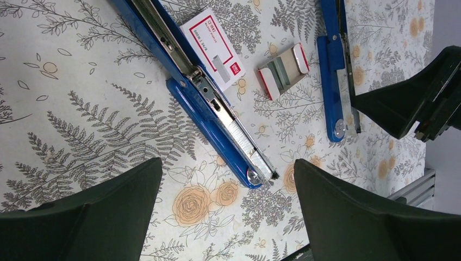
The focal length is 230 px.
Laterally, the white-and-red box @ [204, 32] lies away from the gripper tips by 2.2cm left.
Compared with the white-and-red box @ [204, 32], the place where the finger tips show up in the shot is lower.
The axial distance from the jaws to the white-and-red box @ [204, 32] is 11.8cm.
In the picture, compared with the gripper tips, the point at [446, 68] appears higher.
